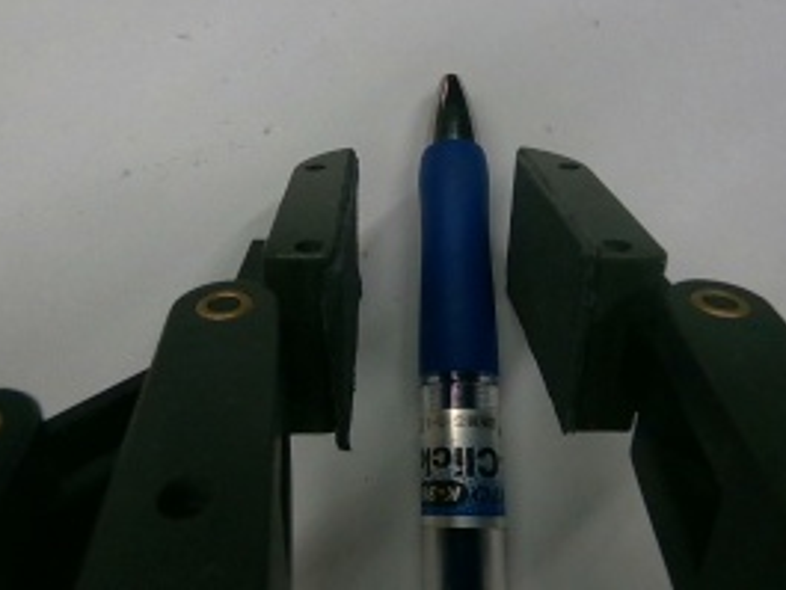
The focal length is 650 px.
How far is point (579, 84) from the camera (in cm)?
12.3
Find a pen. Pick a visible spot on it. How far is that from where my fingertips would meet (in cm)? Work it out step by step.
Where the fingertips would meet: at (448, 246), depth ≈ 11.2 cm
Pen: at (464, 463), depth ≈ 8.7 cm
Ahead = object depth - fingertip depth = 8.7 - 11.2 = -2.5 cm
Right of the fingertips ≈ 0.0 cm
Down from the fingertips ≈ 2.9 cm
Distance = √(ahead² + right² + down²) = √((-2.5)² + 0.0² + 2.9²) = 3.8 cm
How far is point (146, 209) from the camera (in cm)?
11.3
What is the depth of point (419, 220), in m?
0.112
